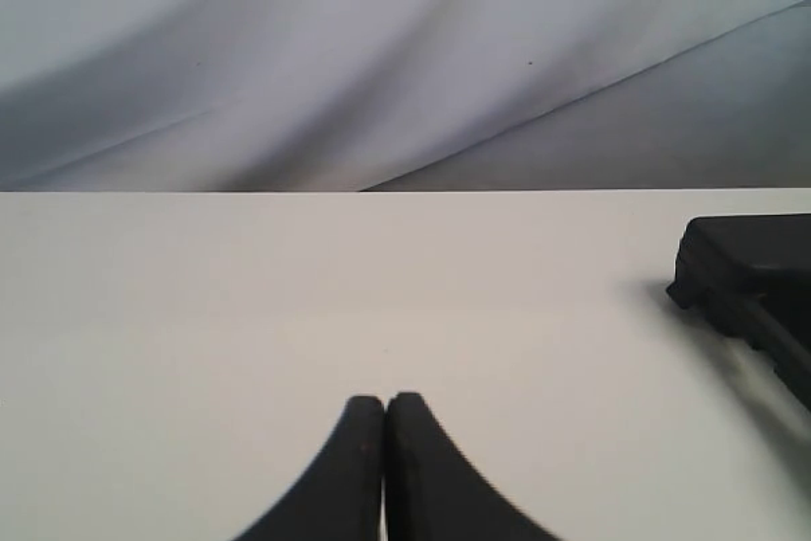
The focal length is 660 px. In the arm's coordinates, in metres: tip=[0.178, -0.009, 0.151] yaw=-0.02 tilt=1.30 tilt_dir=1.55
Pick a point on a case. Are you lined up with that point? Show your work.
Case: pixel (749, 287)
Going straight down, the gripper lands: below the picture
Gap right in the picture ~ 0.240 m
Gap up in the picture ~ 0.272 m
Picture right, in the arm's axes = (cos(yaw), sin(yaw)) = (cos(-0.02), sin(-0.02)) = (1.000, -0.020)
Picture up, in the arm's axes = (-sin(yaw), cos(yaw)) = (0.020, 1.000)
Move = gap right * picture right + gap up * picture up = 0.240 * (1.000, -0.020) + 0.272 * (0.020, 1.000) = (0.245, 0.267) m
Target = tip + move = (0.178, -0.009) + (0.245, 0.267) = (0.423, 0.258) m
Distance to move = sqrt(0.245**2 + 0.267**2) = 0.362 m
Lined up (within 0.02 m)? 0.362 >= 0.02, so no
